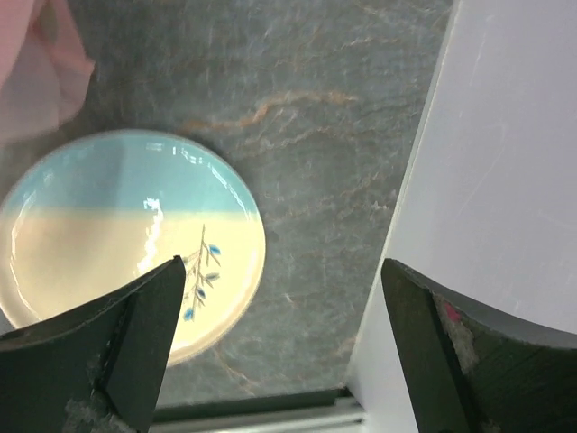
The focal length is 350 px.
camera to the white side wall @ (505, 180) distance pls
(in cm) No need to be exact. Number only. 33
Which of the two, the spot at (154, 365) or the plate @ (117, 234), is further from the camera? plate @ (117, 234)
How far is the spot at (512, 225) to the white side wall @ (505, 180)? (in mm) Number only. 44
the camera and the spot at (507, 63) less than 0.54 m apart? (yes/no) Yes
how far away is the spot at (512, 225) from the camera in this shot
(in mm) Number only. 322
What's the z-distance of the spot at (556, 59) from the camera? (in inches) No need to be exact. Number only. 12
